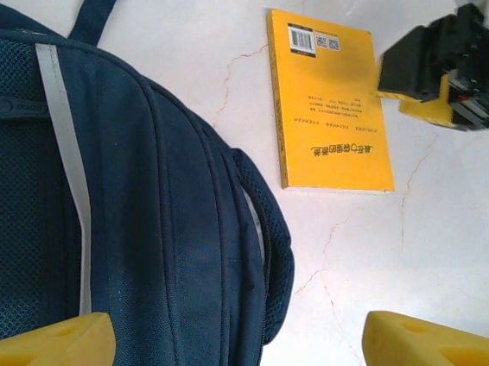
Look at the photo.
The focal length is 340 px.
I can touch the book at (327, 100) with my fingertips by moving 10 centimeters to the right, 1 centimeter up and 33 centimeters forward.
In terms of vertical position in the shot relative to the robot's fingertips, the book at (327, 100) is further up.
